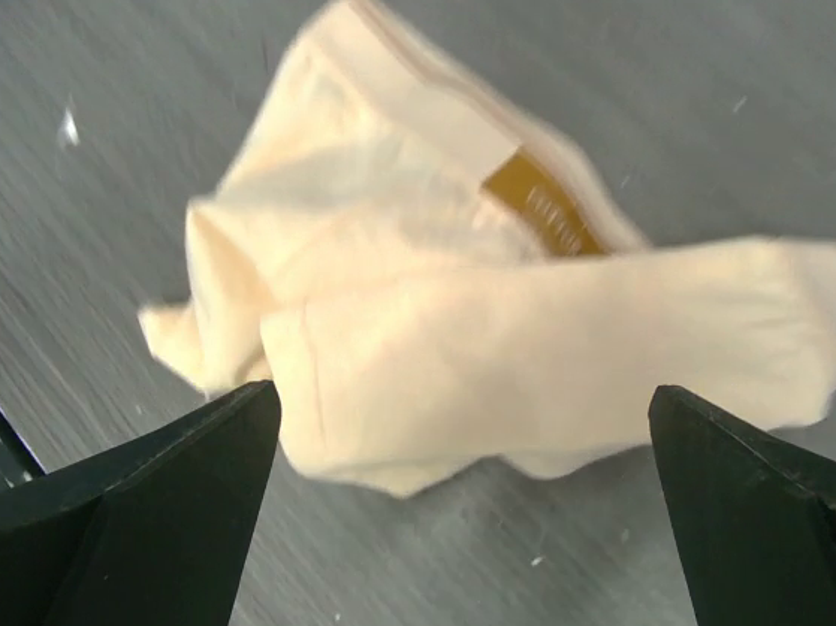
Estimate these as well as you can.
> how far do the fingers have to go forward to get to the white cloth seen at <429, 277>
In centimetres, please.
It's 6.2 centimetres.
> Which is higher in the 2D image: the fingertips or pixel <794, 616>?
In the 2D image, the fingertips appear higher than pixel <794, 616>.
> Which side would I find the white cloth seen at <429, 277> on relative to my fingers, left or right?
The white cloth seen at <429, 277>? left.
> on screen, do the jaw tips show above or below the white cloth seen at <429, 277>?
In the camera image, the jaw tips are below the white cloth seen at <429, 277>.
